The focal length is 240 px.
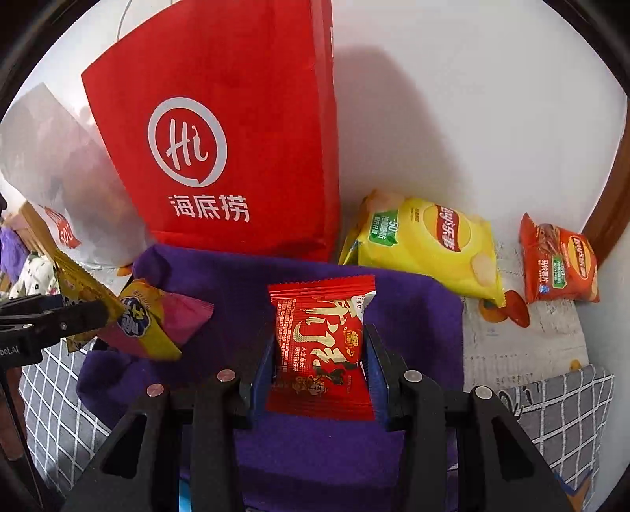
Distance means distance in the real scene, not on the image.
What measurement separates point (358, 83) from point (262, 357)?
0.263 m

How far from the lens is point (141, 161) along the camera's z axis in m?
0.167

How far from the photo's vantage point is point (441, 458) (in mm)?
41

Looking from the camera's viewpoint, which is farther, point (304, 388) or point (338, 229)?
point (338, 229)

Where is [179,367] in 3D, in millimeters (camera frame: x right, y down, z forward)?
(-134, 94, 189)

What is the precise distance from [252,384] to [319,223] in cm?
14.3

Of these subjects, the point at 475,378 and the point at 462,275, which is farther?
the point at 462,275

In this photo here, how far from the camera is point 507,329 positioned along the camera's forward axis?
20.3 cm

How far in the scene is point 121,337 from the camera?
0.507 ft

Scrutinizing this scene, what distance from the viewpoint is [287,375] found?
9.9 centimetres

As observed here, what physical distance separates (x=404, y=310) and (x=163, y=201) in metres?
0.261

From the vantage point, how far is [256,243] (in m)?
0.223

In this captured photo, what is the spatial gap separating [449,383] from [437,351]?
0.030 m

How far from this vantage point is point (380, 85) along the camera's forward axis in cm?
19.7

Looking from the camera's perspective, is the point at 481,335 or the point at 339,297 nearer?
the point at 339,297

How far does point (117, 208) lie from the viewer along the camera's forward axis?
0.734ft

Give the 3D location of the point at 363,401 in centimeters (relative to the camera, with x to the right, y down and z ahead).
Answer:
(1.9, 5.8, 9.4)

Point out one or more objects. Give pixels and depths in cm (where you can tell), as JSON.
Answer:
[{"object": "upright red paper bag", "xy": [221, 138], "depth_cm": 14.4}, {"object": "pink-and-yellow packet", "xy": [157, 322], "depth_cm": 17.1}, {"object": "bench", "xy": [551, 413]}, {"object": "red snack packet", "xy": [321, 347], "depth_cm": 10.2}]
